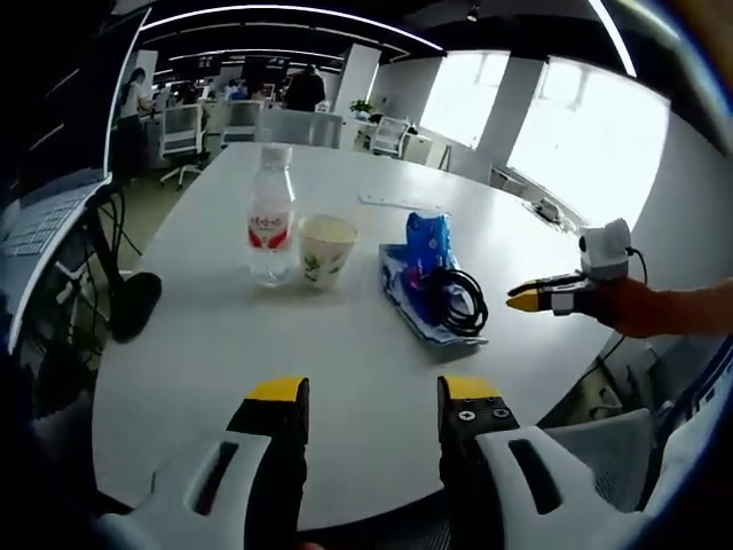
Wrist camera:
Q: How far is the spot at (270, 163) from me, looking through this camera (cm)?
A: Around 20.4 cm
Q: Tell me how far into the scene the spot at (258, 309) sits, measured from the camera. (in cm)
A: Around 26.2 cm
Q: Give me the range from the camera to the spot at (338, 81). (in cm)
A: Around 432.9 cm
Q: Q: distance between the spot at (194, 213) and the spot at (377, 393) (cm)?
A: Around 45.1 cm
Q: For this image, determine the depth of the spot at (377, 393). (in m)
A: Around 0.225 m
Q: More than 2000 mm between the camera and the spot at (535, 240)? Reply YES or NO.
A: NO
